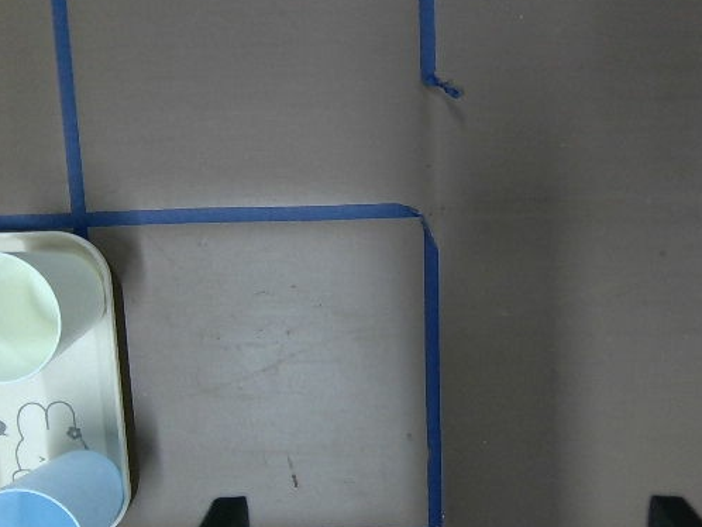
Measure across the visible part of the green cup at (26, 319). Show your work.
Actual span ≈ 7.6 cm
Edges: (26, 252), (26, 378)
Span in the image = 378 - 252 = 126 px
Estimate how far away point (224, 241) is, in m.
0.45
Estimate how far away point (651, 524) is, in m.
0.14
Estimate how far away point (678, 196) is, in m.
0.45
